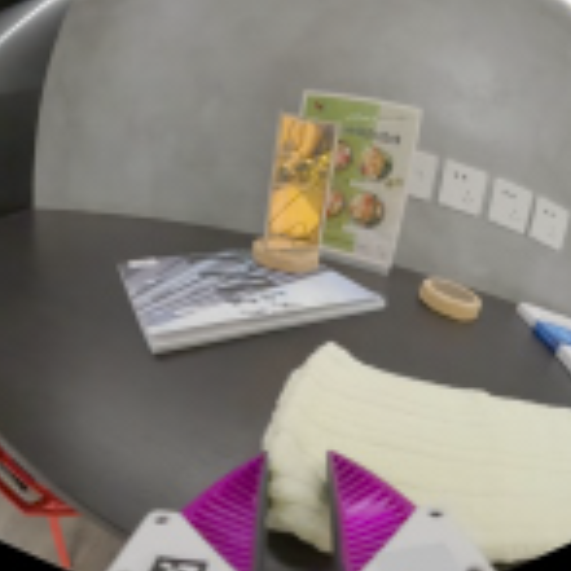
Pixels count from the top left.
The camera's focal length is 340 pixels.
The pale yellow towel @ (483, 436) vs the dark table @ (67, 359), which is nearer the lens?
the pale yellow towel
